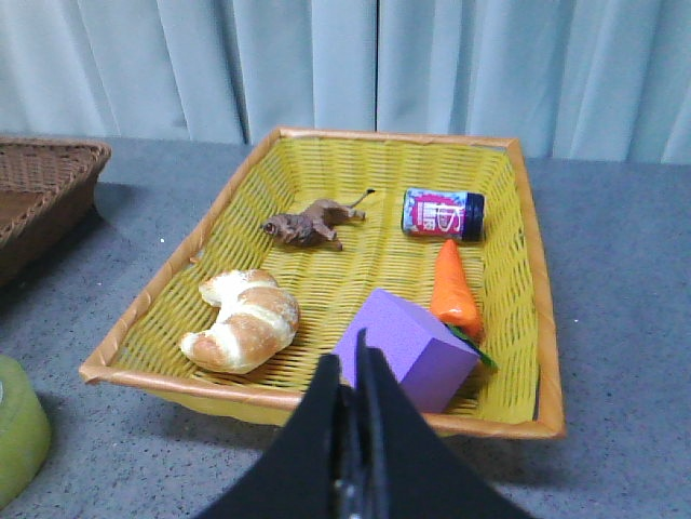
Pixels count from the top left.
Q1. Would panning the wrist camera slightly right bring the carrot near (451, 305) nearer the image centre?
A1. Yes.

Q2. If the camera were level and pointing due north, would the carrot be toward the east or west?
A2. East.

